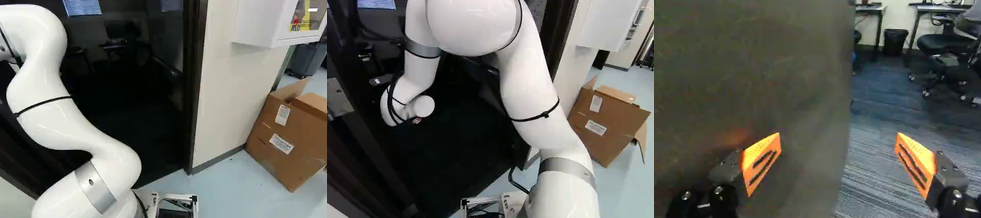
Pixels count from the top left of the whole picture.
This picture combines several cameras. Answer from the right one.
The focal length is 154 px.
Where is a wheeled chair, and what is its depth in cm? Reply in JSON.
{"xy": [948, 44], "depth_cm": 143.5}
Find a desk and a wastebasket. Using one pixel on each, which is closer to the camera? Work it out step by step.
Desk: at (939, 7), depth: about 199.1 cm
Wastebasket: at (895, 43), depth: about 255.8 cm
Compare the depths: 199.1 < 255.8
Answer: desk
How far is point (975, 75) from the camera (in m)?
2.074
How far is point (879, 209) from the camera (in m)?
0.862
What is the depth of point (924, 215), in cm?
83.1
